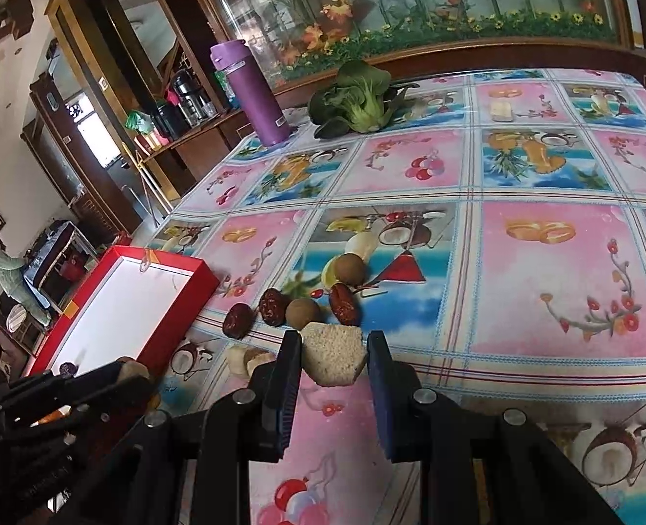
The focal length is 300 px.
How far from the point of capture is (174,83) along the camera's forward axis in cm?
147.6

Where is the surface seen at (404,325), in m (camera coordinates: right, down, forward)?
(0.048, 0.037, 0.168)

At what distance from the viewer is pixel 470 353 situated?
139 mm

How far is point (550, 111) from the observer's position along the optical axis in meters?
0.266

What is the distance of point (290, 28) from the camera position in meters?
1.067

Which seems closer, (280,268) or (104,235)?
(280,268)

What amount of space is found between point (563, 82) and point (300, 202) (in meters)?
0.442

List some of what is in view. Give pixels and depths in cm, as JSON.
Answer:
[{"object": "patterned tablecloth", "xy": [557, 273], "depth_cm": 14.3}, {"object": "cut beige chunk", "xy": [335, 353], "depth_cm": 11.2}]

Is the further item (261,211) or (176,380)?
(261,211)

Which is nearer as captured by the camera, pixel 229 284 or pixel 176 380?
pixel 176 380

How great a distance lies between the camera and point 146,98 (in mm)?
1682

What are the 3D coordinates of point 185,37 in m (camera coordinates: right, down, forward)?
(-0.742, -1.188, 1.138)

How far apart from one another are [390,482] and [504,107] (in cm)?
37.6

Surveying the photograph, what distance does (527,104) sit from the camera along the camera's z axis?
0.965 ft

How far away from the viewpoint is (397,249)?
214mm

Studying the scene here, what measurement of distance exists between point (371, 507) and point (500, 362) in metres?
0.096

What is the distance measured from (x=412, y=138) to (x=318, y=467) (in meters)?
0.344

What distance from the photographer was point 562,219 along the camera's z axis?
0.164 metres
